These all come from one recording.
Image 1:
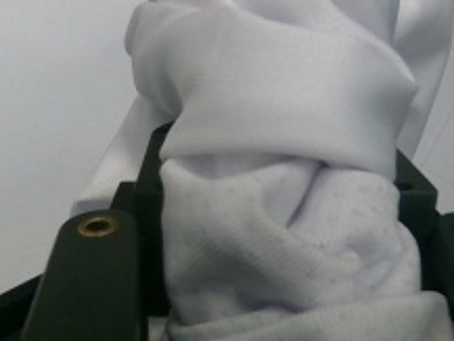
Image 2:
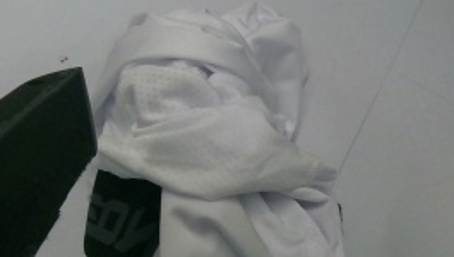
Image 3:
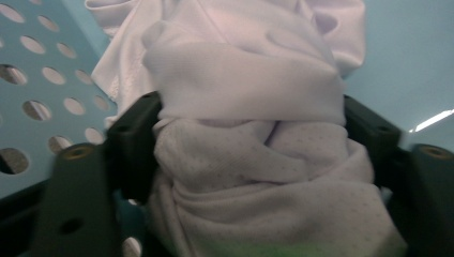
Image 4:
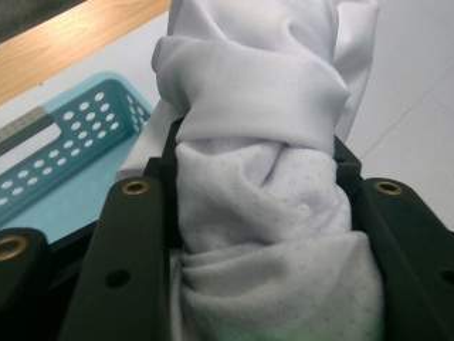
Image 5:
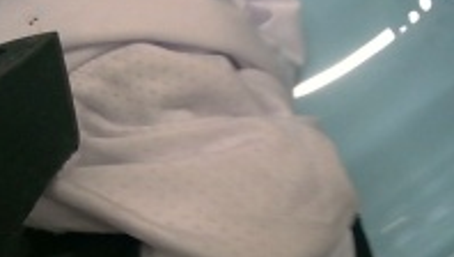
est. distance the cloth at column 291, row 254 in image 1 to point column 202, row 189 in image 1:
18 millimetres
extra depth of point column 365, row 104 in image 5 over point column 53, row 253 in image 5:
79 millimetres
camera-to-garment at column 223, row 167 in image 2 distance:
126 millimetres
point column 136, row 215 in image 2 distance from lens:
138 millimetres
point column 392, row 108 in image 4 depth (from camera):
370 millimetres
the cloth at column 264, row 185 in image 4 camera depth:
74 millimetres
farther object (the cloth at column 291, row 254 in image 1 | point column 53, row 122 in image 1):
point column 53, row 122 in image 1
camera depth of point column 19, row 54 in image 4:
360 millimetres
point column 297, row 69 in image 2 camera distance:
208 millimetres
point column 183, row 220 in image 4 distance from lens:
79 millimetres
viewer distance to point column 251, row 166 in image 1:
76 millimetres
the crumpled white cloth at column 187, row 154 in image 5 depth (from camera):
95 millimetres
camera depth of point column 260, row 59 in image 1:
80 millimetres
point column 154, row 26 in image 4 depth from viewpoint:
382 millimetres
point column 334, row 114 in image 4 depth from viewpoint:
84 millimetres
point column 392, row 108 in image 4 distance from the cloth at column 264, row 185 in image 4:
361 millimetres
